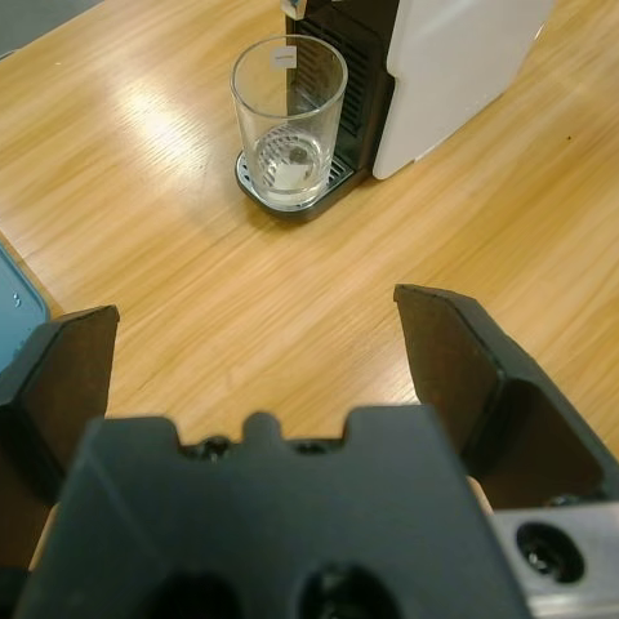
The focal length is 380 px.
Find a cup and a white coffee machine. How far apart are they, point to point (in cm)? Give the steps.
Cup: pixel (290, 76), depth: about 26.9 cm
White coffee machine: pixel (427, 61), depth: about 23.7 cm
Offset across the image: about 8.3 cm
Depth offset = 26.9 - 23.7 = 3.2 cm
Distance = sqrt(offset across the image^2 + depth offset^2) = sqrt(8.3^2 + 3.2^2) = 8.9 cm
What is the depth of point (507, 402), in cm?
7.5
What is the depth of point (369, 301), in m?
0.30
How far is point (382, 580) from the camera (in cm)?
4.0
